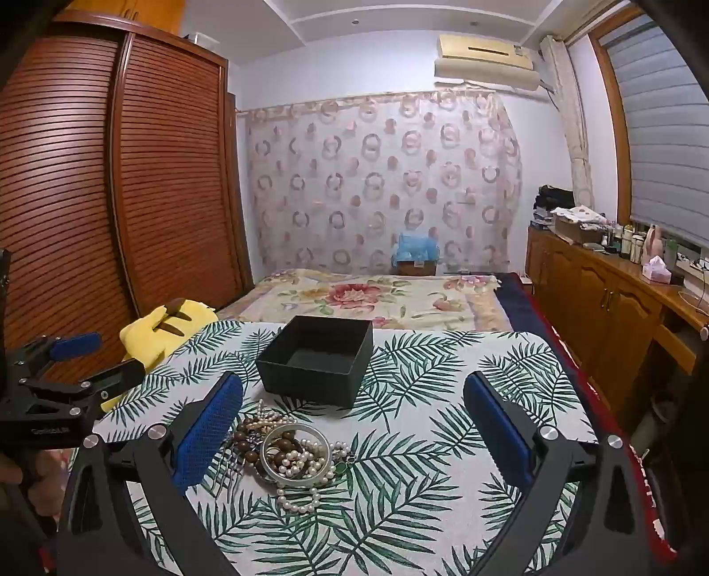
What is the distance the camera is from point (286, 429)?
25.8cm

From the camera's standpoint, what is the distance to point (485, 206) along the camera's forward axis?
1912mm

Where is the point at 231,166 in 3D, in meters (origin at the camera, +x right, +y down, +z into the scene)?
(-0.683, -0.740, 1.293)

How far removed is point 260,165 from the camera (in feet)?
6.956

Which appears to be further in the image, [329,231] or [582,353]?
[329,231]

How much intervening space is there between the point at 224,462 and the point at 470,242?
221.8cm

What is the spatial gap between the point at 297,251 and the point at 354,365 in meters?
2.176

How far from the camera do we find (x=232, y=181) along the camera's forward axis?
4.379ft

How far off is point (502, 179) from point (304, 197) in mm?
1653

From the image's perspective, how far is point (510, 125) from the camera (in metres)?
1.601

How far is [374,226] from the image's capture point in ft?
7.190

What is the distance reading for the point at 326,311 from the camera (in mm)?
1218

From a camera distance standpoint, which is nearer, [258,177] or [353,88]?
[353,88]

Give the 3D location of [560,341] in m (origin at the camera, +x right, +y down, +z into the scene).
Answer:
(0.820, 0.170, 0.841)

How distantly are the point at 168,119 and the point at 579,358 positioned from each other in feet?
7.980

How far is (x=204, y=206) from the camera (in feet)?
3.741

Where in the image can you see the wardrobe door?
(173, 169)

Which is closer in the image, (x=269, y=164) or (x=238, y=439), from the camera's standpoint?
(x=238, y=439)
